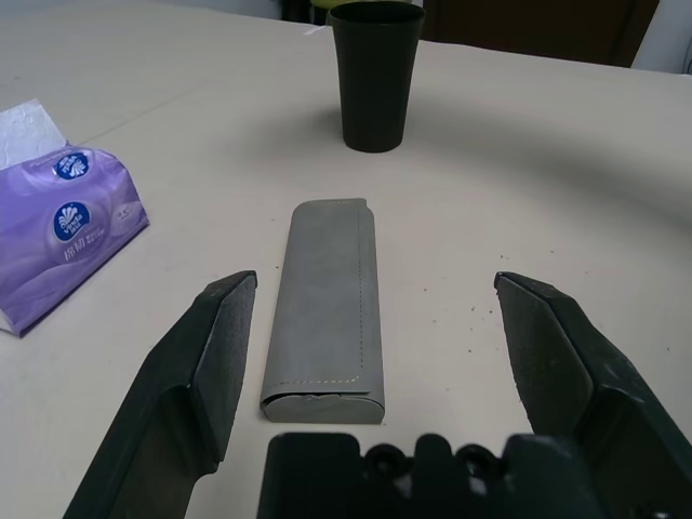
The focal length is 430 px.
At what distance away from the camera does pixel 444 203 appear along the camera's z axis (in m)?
0.343

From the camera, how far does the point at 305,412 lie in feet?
0.668

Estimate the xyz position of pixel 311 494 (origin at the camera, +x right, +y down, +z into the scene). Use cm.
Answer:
(-0.4, 3.0, 5.4)

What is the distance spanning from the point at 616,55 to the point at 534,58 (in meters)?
1.435

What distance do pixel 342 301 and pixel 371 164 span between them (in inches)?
7.70

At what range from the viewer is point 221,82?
22.01 inches

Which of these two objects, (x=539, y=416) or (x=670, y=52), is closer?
(x=539, y=416)

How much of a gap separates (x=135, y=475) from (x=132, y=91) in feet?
1.933

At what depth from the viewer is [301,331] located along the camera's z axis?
0.707 feet

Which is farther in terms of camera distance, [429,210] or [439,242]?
[429,210]

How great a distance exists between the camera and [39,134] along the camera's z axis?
27.8cm

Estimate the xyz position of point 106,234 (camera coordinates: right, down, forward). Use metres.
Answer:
(-0.163, -0.017, 0.287)

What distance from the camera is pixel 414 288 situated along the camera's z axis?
0.273 m

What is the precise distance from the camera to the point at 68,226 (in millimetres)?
259

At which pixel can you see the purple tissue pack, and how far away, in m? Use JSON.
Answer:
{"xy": [60, 233], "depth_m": 0.255}

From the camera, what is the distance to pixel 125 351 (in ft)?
0.787

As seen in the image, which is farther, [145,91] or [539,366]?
[145,91]

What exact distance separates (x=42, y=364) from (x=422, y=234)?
25.2 cm
